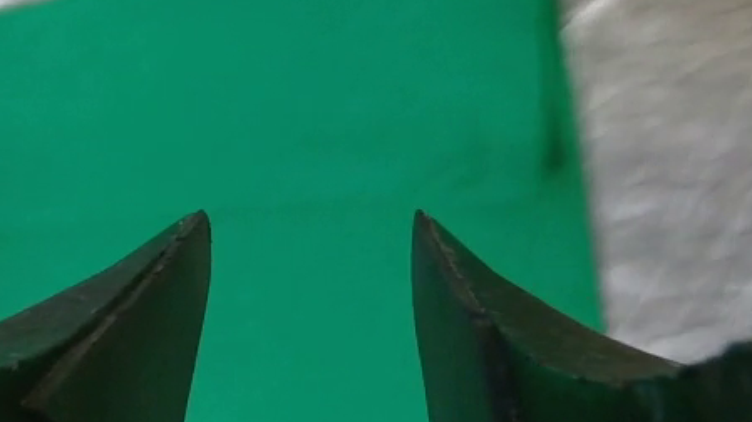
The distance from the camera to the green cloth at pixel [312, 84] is 262 millimetres.
